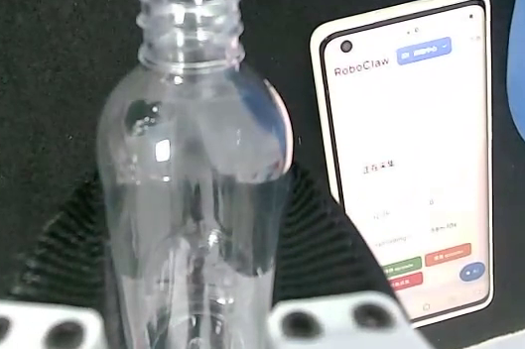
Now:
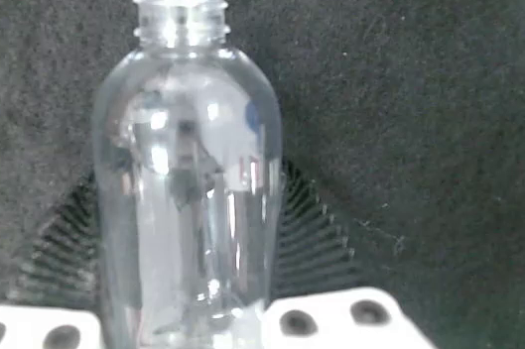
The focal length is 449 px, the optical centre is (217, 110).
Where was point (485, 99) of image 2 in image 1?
[29, 68]
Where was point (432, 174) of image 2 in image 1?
[10, 126]
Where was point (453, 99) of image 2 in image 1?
[4, 72]
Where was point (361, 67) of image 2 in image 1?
out of view
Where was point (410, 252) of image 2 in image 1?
[16, 181]
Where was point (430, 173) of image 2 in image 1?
[8, 124]
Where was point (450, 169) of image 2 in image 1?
[22, 120]
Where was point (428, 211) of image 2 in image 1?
[18, 151]
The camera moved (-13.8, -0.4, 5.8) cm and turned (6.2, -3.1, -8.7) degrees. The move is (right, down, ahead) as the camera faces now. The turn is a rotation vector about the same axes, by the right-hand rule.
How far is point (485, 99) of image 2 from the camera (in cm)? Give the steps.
Match in image 1: (29, 68)
Lens distortion: small
Without the rotation = (29, 68) rotated by (-6.2, 3.1, 8.7) degrees = (63, 92)
Disparity in x = 63 - 485 = -422 px
Pixels from centre = 63 - 217 = -154 px
Depth = (focal length * move right - pixels from centre * move ahead) / disparity = (449 * (-13.8) - (-154) * 5.8) / (-422) = (-6196.2 - (-893.2)) / (-422) = -5303 / (-422) = 12.6 cm
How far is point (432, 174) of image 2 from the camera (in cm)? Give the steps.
Match in image 1: (10, 126)
Lens distortion: small
Without the rotation = (10, 126) rotated by (-6.2, 3.1, 8.7) degrees = (34, 145)
Disparity in x = 34 - 432 = -398 px
Pixels from centre = 34 - 217 = -183 px
Depth = (focal length * move right - pixels from centre * move ahead) / disparity = (449 * (-13.8) - (-183) * 5.8) / (-398) = (-6196.2 - (-1061.4)) / (-398) = -5134.8 / (-398) = 12.9 cm
